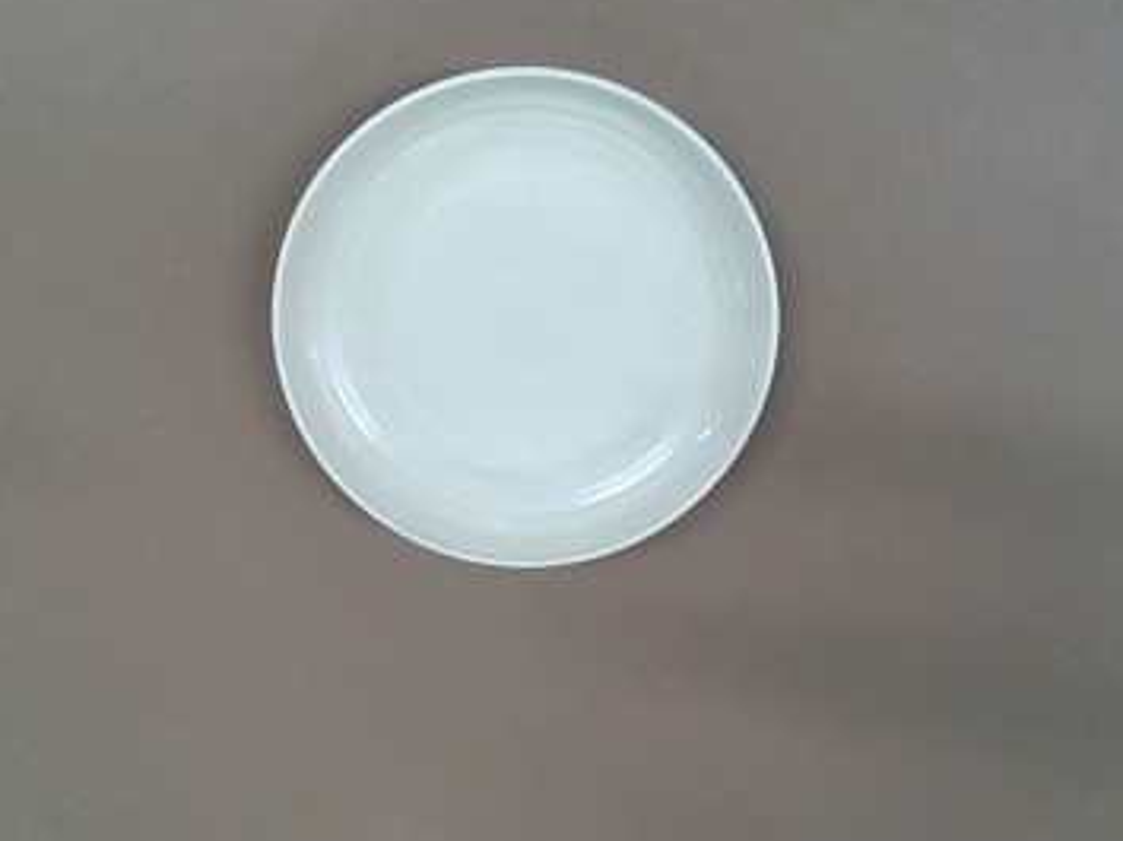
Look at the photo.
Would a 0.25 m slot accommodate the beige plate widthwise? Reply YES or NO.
YES.

